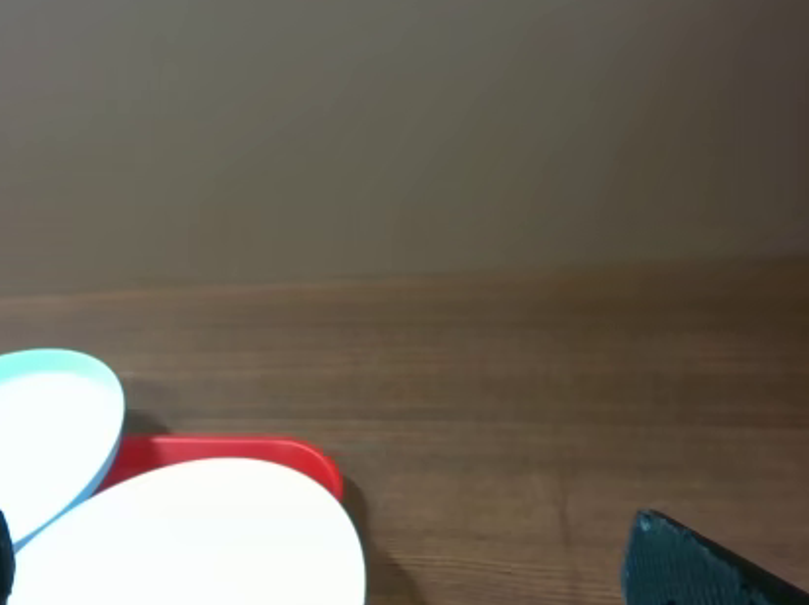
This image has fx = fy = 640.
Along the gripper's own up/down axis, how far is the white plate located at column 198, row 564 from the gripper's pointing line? 17.3 cm down
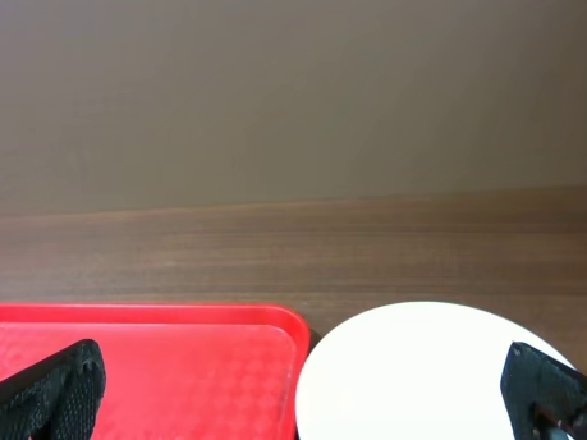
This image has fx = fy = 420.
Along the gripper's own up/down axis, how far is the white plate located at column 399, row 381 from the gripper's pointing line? 17.4 cm down
